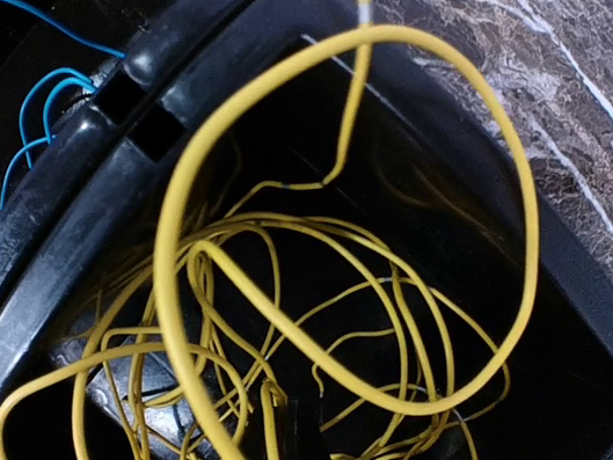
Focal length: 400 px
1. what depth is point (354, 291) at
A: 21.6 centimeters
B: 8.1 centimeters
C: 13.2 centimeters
C
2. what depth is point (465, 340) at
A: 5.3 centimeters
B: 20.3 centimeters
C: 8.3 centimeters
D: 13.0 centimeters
D
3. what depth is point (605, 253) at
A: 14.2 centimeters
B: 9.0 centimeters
A
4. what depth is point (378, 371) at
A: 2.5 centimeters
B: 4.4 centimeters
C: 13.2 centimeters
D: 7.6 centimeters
C
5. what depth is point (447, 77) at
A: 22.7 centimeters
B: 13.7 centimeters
B
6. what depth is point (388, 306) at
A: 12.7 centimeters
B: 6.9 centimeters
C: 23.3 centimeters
A
